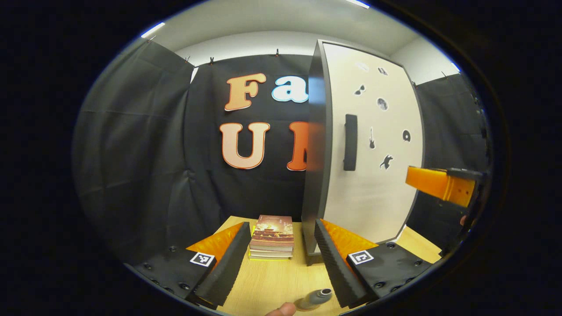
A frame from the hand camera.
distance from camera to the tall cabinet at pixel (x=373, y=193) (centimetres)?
34.8 cm
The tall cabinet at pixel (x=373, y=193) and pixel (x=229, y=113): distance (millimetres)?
938 mm
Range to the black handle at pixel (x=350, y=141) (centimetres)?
30.5 cm
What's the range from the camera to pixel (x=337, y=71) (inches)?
12.4 in
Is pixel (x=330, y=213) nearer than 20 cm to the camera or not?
No
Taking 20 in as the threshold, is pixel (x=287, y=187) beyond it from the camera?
Yes
